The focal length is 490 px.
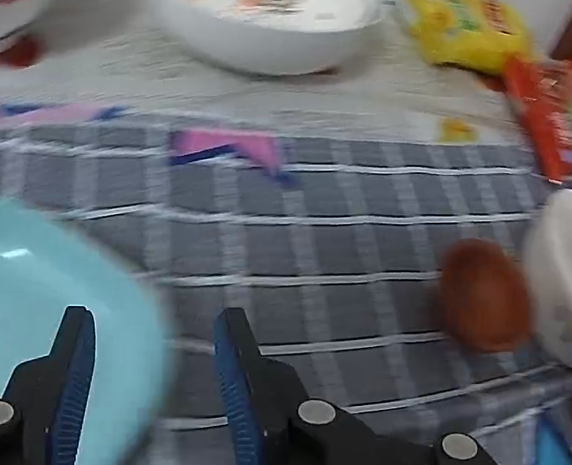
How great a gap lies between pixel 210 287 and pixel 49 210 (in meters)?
0.098

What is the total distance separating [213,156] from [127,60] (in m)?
0.117

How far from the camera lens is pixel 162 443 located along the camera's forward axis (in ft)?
0.622

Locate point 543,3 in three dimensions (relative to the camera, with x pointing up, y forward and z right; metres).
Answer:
(0.304, 0.569, 0.392)

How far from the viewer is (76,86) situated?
0.306 m

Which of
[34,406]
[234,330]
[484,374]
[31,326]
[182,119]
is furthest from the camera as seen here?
[182,119]

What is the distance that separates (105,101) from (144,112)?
3.8 cm

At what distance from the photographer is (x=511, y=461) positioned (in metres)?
0.244

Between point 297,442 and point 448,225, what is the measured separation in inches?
10.73

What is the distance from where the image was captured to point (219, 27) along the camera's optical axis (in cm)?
28.7

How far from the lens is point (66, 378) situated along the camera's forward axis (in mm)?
81

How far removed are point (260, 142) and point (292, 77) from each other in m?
0.087

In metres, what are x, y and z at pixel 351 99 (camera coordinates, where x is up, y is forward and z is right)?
(0.101, 0.367, 0.054)

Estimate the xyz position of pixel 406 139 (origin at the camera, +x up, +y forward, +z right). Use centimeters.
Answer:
(6.7, 35.6, 9.3)

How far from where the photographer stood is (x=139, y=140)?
10.88 inches

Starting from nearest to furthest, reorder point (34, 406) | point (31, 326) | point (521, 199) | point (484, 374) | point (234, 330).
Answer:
point (34, 406) → point (234, 330) → point (31, 326) → point (484, 374) → point (521, 199)

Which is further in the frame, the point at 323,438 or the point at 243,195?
the point at 243,195

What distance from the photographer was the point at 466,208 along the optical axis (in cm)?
34.0

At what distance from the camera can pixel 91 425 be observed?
0.183 meters

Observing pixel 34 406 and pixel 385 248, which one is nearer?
pixel 34 406

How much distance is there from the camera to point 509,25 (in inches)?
18.16

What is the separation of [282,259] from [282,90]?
0.465 feet

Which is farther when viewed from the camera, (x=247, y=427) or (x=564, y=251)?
(x=564, y=251)
